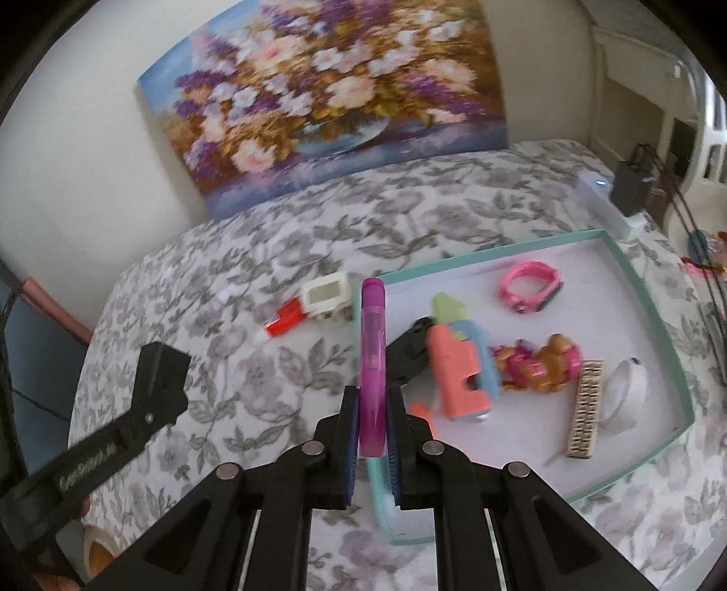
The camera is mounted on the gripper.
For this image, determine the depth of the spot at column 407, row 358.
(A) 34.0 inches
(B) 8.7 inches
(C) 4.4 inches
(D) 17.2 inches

B

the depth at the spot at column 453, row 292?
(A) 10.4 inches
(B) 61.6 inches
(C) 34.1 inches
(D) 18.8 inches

A

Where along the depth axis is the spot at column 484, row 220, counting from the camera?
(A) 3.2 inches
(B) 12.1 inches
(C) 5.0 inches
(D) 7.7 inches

B

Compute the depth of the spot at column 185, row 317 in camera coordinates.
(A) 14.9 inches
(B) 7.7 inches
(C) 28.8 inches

A

